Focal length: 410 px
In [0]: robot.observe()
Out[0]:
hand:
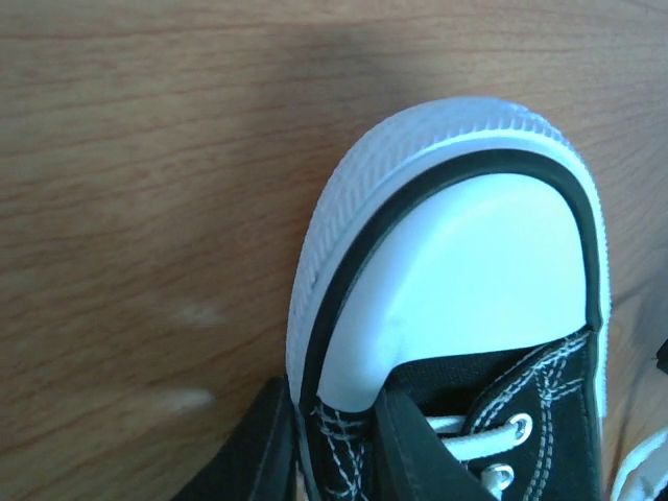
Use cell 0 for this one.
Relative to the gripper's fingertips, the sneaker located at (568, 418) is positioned 58 mm right, 8 mm down and 2 mm forward.
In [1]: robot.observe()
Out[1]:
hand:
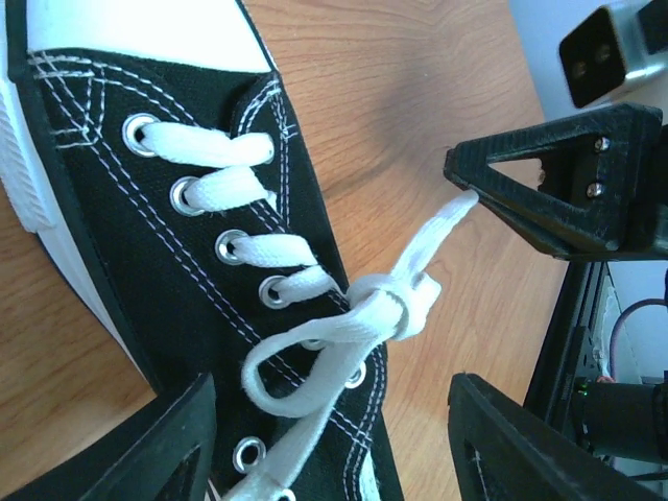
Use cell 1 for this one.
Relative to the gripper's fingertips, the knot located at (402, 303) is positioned 20 mm right, 9 mm up and 28 mm forward.
